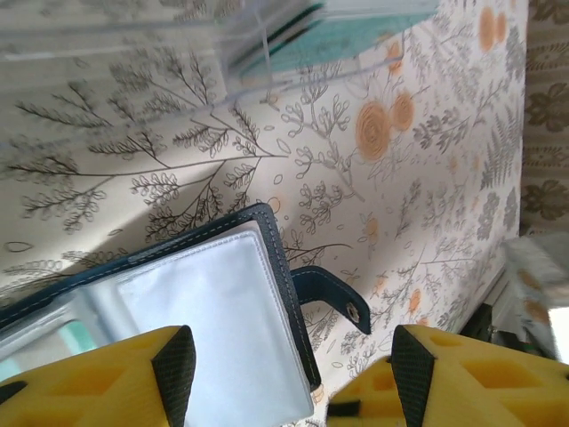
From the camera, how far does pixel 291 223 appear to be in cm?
19.1

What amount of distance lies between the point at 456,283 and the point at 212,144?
0.32 m

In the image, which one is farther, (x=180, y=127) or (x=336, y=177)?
(x=336, y=177)

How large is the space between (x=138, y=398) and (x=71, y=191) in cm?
8.3

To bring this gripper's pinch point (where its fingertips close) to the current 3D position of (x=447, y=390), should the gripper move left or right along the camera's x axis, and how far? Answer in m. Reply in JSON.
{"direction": "right", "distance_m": 0.028}

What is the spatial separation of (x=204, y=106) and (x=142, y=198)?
0.05 metres

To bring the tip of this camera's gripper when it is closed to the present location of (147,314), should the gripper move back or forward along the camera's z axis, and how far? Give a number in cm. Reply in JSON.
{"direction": "forward", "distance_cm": 3.2}

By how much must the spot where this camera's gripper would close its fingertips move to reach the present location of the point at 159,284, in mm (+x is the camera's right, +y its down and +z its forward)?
(-48, -9, 32)

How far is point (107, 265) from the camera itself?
0.12 meters

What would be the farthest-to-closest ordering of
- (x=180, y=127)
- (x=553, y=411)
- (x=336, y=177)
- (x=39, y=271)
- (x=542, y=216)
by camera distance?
(x=542, y=216)
(x=336, y=177)
(x=180, y=127)
(x=39, y=271)
(x=553, y=411)

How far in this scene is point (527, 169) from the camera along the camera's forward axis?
53.7cm

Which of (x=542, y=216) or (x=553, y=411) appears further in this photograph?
(x=542, y=216)

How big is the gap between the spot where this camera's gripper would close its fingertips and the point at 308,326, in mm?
123

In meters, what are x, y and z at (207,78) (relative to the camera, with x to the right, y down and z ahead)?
(-0.034, -0.057, 0.146)

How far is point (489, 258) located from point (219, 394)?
16.04 inches

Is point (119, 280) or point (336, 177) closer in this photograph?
point (119, 280)

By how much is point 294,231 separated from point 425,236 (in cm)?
16.3

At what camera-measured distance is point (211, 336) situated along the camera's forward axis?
0.456 ft

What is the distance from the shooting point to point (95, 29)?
0.12 meters

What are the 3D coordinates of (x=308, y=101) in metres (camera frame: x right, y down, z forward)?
(0.011, -0.061, 0.187)

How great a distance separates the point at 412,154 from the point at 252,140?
0.510 feet

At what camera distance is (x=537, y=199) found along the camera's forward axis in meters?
0.54

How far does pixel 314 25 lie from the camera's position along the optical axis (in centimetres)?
11.6

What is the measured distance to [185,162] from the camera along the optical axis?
14.5cm

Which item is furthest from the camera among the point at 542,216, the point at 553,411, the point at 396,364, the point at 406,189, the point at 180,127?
the point at 542,216

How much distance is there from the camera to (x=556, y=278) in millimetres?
107

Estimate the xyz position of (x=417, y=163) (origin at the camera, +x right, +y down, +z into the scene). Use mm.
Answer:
(105, -41, 278)
